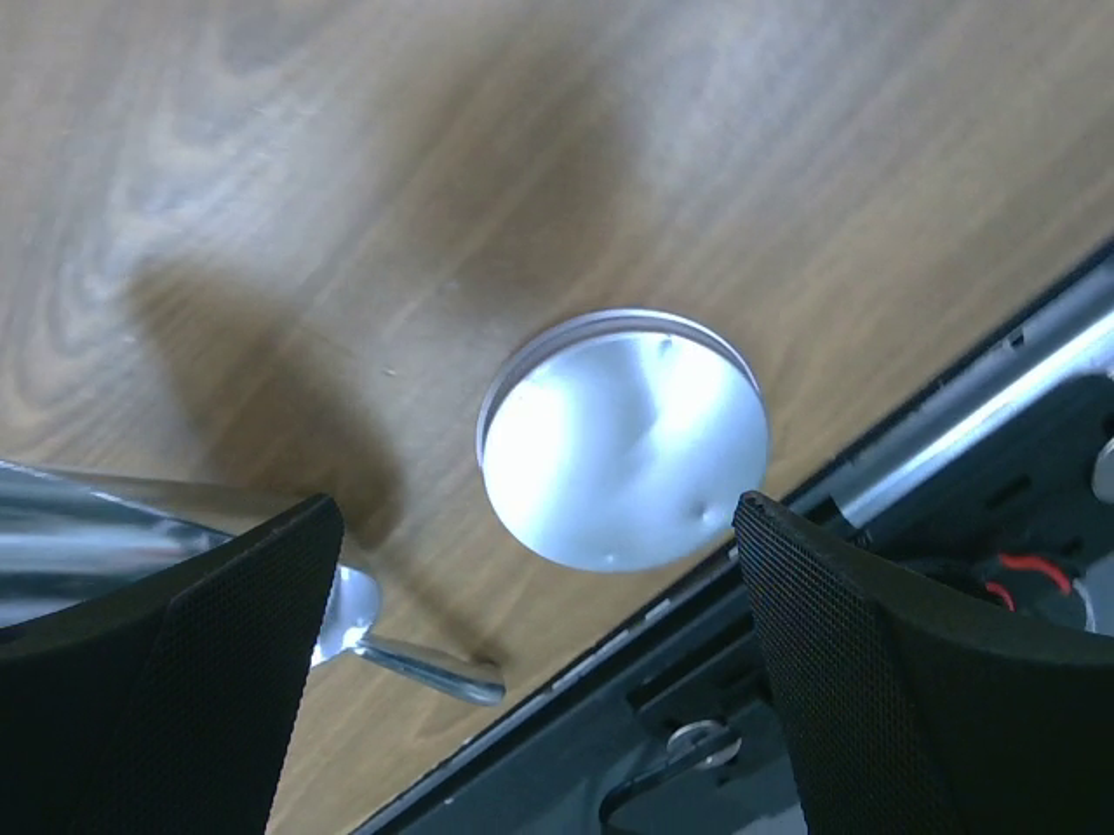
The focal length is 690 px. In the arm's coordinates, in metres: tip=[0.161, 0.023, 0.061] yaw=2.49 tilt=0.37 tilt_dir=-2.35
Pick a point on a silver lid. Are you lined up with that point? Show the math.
Silver lid: pixel (624, 434)
Spot straight below the gripper: (530, 422)
Offset right in the image ≈ 0.026 m
Offset up in the image ≈ -0.004 m
Image right, in the arm's axes = (cos(yaw), sin(yaw)) = (cos(2.49), sin(2.49)) = (-0.795, 0.606)
Image up, in the arm's axes = (-sin(yaw), cos(yaw)) = (-0.606, -0.795)
Move = offset right × image right + offset up × image up = 0.026 × (-0.795, 0.606) + (-0.004) × (-0.606, -0.795) = (-0.018, 0.019) m
Target = tip + move = (0.161, 0.023) + (-0.018, 0.019) = (0.143, 0.042) m
Distance to move = √((-0.018)² + 0.019²) = 0.026 m
Lined up (within 0.02 m)? 0.026 ≥ 0.02, so no
